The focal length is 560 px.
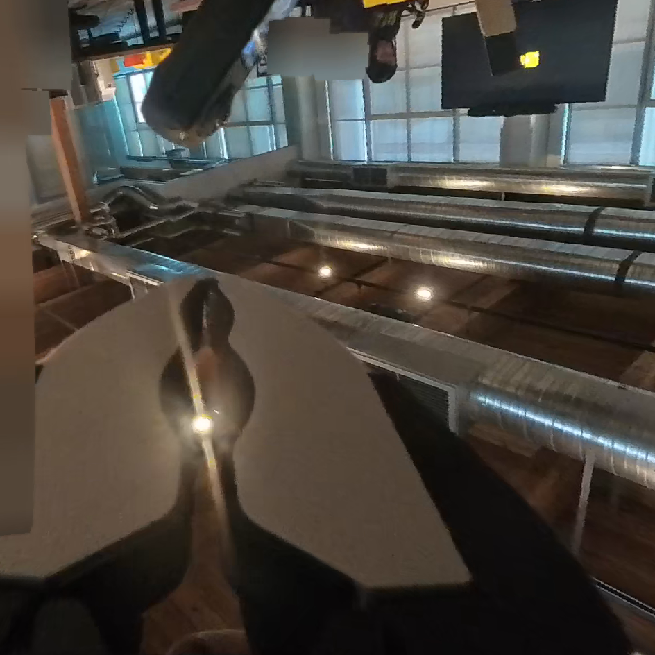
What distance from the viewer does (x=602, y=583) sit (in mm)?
2966

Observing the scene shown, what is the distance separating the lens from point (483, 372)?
3.105 m

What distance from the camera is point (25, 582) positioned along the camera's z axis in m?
0.056

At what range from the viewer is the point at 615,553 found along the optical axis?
3.157 m

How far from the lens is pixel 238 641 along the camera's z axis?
2399mm

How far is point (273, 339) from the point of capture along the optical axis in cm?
10.0

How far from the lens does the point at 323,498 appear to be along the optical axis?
73 millimetres

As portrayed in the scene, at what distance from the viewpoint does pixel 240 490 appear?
0.239 ft

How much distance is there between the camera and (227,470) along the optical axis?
7.4 cm
